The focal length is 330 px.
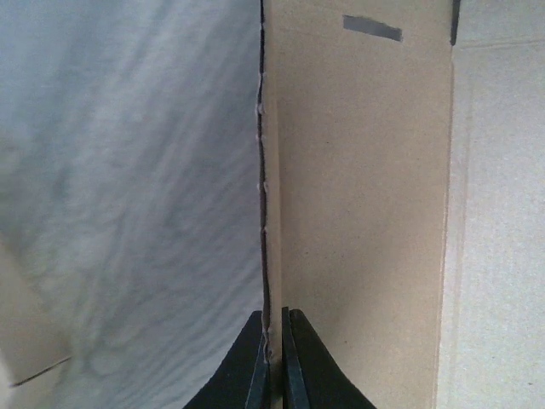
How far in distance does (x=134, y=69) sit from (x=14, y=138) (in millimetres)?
197

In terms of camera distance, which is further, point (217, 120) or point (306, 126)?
point (217, 120)

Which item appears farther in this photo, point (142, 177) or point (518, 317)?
point (142, 177)

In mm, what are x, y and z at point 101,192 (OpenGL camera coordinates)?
(-151, 13, -288)

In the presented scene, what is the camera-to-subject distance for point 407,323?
0.548 ft

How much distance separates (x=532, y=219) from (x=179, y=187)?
21.1 centimetres

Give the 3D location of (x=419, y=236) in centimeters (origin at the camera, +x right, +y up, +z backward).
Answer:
(7.0, -1.4, -16.3)

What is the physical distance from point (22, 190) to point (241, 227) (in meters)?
0.28

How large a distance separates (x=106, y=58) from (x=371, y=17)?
21.6cm

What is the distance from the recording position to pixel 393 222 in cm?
15.9

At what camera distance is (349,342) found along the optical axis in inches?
5.98

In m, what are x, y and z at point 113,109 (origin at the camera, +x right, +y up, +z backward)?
(-0.132, 0.079, -0.269)

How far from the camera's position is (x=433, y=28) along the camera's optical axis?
151 millimetres

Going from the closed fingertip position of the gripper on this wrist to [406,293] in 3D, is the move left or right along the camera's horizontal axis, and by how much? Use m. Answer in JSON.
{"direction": "right", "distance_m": 0.064}

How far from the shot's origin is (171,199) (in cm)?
25.0

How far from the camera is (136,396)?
0.30m

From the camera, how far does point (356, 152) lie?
15.2 cm

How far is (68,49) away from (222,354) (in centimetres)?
28.6

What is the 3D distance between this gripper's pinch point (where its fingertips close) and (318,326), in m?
0.05

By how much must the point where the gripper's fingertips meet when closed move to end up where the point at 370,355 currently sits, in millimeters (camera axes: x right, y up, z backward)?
(45, -37, -64)

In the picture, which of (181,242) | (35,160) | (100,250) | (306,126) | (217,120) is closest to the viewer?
(306,126)

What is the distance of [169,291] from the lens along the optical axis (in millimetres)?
263

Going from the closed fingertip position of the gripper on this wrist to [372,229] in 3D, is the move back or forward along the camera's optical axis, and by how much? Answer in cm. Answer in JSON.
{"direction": "forward", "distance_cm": 6.1}

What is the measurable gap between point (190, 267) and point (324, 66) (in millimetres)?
171

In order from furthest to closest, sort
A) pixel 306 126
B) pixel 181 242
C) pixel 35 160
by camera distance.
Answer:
pixel 35 160 → pixel 181 242 → pixel 306 126

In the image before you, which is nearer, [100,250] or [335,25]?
[335,25]

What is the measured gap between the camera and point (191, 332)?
0.26 meters
